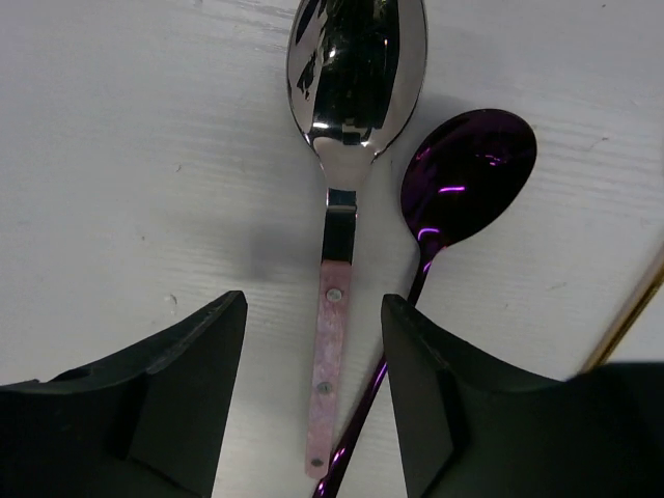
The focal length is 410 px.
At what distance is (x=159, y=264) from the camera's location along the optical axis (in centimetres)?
15.8

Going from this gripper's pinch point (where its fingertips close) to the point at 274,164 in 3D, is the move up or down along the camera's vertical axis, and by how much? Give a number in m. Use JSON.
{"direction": "up", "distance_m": 0.049}

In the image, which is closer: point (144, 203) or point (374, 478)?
point (144, 203)

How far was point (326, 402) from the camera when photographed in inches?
6.89

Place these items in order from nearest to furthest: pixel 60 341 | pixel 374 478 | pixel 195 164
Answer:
pixel 195 164
pixel 60 341
pixel 374 478

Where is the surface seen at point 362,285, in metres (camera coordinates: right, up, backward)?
(0.014, -0.012, -0.161)

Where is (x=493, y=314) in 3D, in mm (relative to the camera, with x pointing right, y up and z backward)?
(68, -25, -167)

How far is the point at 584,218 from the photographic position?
15.0cm

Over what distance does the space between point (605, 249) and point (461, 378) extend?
0.12 metres

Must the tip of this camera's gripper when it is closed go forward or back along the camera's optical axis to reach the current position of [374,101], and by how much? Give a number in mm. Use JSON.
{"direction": "back", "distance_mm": 34}

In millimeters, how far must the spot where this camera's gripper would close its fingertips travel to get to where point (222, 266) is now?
39

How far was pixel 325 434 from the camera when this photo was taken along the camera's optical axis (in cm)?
18.4

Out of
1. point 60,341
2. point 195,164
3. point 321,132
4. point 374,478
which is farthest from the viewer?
point 374,478

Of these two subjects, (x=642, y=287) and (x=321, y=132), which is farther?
(x=642, y=287)

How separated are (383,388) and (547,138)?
12.0cm

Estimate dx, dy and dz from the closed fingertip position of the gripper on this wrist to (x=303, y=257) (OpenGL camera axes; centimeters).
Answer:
(-0.4, 1.6, -0.7)

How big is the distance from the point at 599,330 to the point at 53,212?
223mm

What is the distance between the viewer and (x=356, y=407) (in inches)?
7.33

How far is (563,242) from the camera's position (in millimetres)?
154

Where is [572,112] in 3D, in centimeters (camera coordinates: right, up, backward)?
(8.3, 4.8, -13.6)

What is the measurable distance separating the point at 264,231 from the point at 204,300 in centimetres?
3.9

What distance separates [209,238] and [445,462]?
11.4 cm

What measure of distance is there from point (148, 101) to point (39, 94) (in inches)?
1.43

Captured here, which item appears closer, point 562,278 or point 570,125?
point 570,125

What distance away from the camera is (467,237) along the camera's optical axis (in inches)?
5.47

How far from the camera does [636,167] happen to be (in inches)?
5.61

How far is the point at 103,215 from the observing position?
0.15 m
